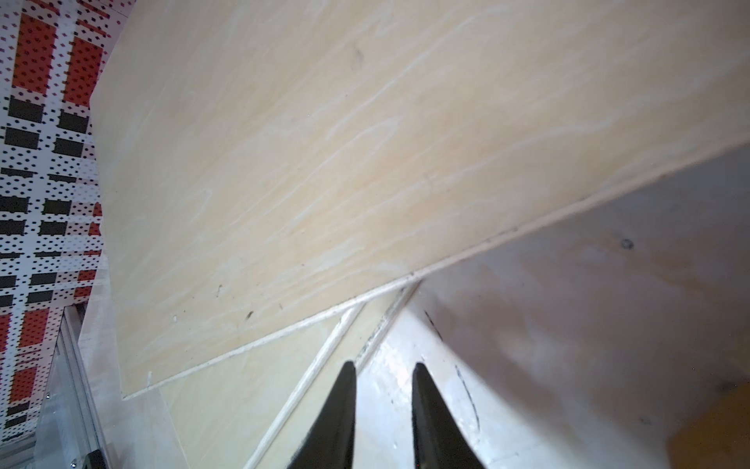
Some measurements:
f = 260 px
lateral correction for the top board near (325,163): Left.
the top board near (325,163) depth estimate: 111 mm.
